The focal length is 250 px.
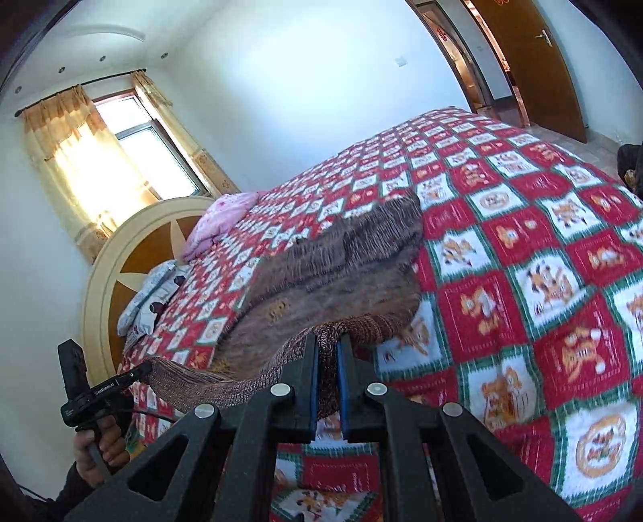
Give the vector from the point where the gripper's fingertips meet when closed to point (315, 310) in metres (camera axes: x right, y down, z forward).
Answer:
(-0.015, 0.017, 0.243)

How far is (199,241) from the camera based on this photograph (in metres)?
1.437

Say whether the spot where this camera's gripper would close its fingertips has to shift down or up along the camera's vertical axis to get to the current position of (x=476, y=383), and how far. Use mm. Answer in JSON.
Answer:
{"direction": "down", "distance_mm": 65}

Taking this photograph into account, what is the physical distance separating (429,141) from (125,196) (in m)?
1.865

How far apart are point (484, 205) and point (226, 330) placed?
0.535 metres

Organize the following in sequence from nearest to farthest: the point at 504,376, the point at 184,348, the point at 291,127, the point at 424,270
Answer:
the point at 504,376 < the point at 424,270 < the point at 184,348 < the point at 291,127

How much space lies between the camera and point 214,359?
0.438 m

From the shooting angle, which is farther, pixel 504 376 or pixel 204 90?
pixel 204 90

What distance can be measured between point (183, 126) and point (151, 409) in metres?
2.329

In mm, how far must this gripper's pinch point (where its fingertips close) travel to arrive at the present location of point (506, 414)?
179

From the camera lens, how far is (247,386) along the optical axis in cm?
19.5

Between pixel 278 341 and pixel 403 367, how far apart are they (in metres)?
0.207

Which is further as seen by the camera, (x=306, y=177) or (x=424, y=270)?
(x=306, y=177)

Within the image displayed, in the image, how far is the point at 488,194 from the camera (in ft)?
1.078

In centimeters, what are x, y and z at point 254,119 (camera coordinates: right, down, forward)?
(-71.1, -160.5, 208.1)

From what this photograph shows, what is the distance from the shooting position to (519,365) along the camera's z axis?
160 millimetres

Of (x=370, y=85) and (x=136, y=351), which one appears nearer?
(x=136, y=351)

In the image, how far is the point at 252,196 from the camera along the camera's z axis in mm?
1692

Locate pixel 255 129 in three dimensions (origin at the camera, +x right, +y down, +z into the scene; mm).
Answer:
(-713, -1515, 2149)

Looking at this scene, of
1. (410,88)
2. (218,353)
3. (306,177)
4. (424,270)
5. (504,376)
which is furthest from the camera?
(410,88)

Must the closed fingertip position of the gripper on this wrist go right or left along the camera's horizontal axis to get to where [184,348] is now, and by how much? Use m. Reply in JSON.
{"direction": "left", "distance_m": 0.363}

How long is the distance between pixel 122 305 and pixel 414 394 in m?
1.552

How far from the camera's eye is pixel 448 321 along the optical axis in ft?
0.790

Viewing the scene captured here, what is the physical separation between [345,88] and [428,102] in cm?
79.7

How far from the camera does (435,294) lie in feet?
0.891

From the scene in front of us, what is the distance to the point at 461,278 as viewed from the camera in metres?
0.263

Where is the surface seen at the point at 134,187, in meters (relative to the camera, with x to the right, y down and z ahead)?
(-1.399, -0.648, 1.329)
